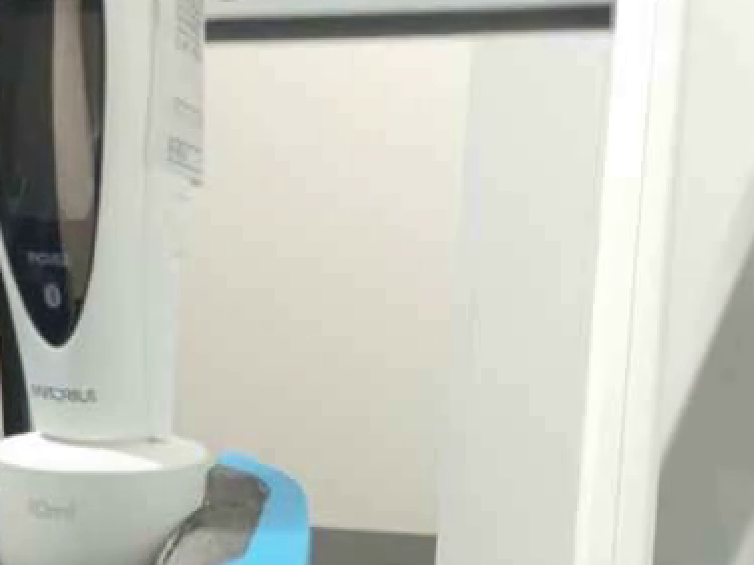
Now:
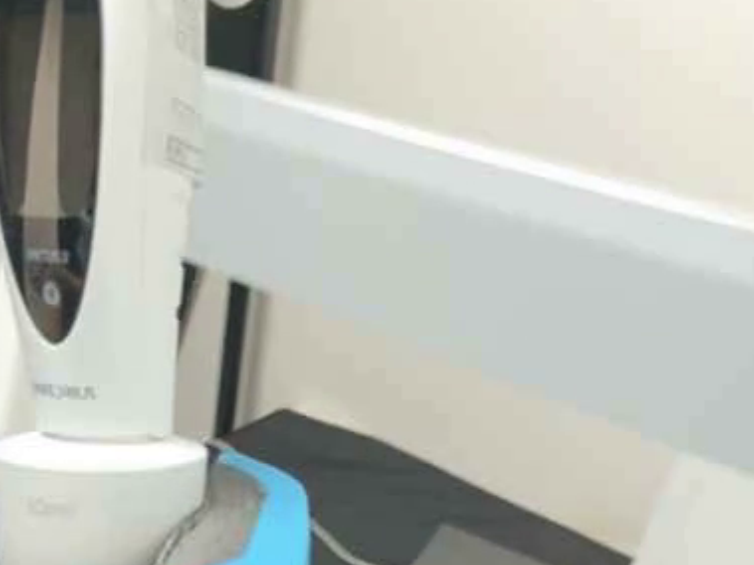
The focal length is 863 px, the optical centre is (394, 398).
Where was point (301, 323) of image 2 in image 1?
hidden
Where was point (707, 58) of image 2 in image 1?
[400, 104]
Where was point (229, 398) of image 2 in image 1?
hidden
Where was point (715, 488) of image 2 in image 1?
[484, 311]
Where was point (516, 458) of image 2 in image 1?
[329, 502]
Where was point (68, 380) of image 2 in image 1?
moved
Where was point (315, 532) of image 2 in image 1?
out of view
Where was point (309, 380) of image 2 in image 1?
hidden
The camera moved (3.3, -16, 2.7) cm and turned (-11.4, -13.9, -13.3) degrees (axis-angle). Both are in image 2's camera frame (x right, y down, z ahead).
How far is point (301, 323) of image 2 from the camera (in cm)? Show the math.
In image 1: hidden, so can't triangulate
Depth ≈ 125.8 cm
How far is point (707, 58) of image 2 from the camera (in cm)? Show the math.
In image 1: (400, 104)
Lens distortion: small
With the camera's turn undone = (400, 104) rotated by (11.4, 13.9, 13.3) degrees = (724, -85)
Shift in y = -85 - 58 = -143 px
Pixels from centre = -85 - 398 = -483 px
Depth = (focal length × move down - pixels from centre × move ahead) / shift = (863 × (-16) - (-483) × 2.7) / (-143) = (-13808 - (-1304.1)) / (-143) = -12503.9 / (-143) = 87.4 cm
